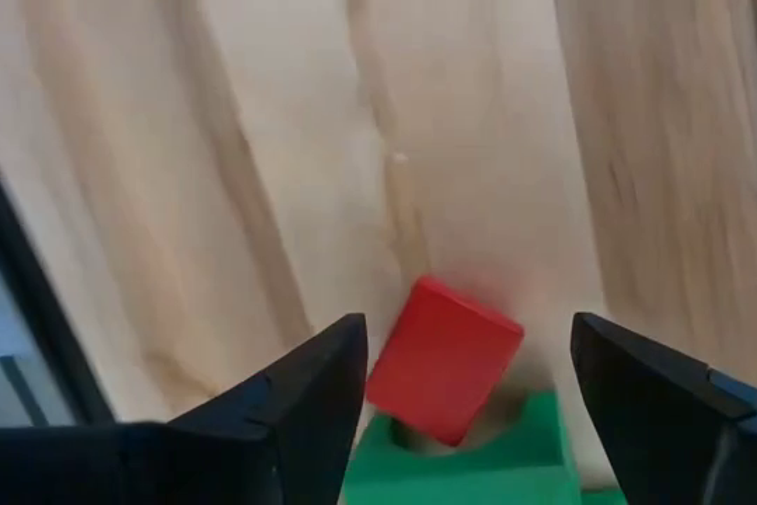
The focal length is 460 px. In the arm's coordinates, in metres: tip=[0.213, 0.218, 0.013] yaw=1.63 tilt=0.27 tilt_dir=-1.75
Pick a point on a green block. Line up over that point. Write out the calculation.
Green block: at (501, 449)
Spot straight below the gripper: (482, 316)
Gap right in the picture ≈ 0.007 m
Gap up in the picture ≈ -0.038 m
Picture right, in the arm's axes = (cos(yaw), sin(yaw)) = (cos(1.63), sin(1.63)) = (-0.059, 0.998)
Picture up, in the arm's axes = (-sin(yaw), cos(yaw)) = (-0.998, -0.059)
Move = gap right × picture right + gap up × picture up = 0.007 × (-0.059, 0.998) + (-0.038) × (-0.998, -0.059) = (0.038, 0.009) m
Target = tip + move = (0.213, 0.218) + (0.038, 0.009) = (0.251, 0.227) m
Distance to move = √(0.038² + 0.009²) = 0.039 m
Lined up already (within 0.02 m)? 0.039 ≥ 0.02, so no
